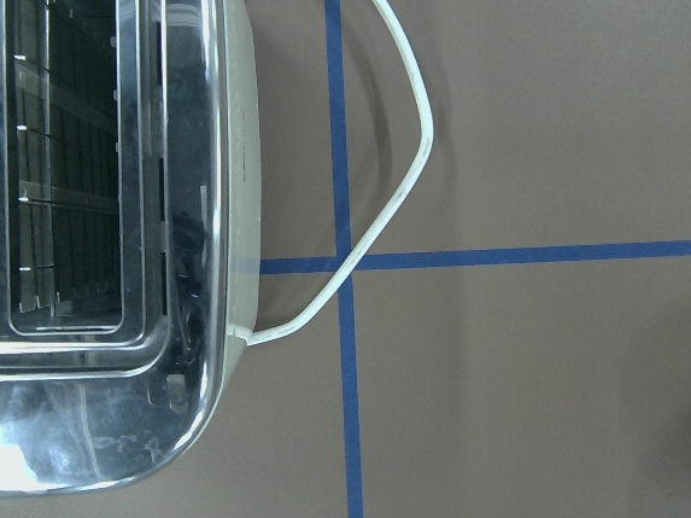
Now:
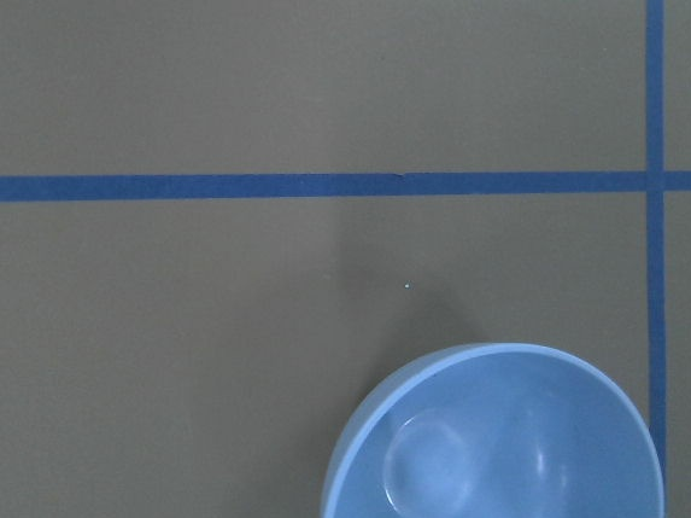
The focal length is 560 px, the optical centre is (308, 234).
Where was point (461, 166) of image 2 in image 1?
out of view
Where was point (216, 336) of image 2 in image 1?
[626, 344]
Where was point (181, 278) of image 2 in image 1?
[604, 307]
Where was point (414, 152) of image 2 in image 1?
out of view
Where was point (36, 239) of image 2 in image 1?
[518, 283]
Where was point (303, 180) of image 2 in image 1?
[681, 242]
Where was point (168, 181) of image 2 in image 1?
[595, 245]
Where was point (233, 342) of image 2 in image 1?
[637, 349]
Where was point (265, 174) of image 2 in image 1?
[656, 239]
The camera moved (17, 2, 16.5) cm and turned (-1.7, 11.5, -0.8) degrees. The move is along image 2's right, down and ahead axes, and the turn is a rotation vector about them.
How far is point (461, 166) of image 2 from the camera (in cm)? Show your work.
In image 1: out of view, so can't triangulate
Depth by eye: about 26.1 cm
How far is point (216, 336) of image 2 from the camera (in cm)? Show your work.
In image 1: (626, 344)
Lens distortion: small
Corrected for the turn = (626, 344) rotated by (1.7, -11.5, 0.8) degrees = (488, 322)
Parallax in x = 488 - 216 = 272 px
Pixels from centre = 488 - 308 = 180 px
Depth = (focal length * move right - pixels from centre * move ahead) / parallax = (560 * 17 - 180 * 16.5) / 272 = (9520 - 2970) / 272 = 6550 / 272 = 24.1 cm
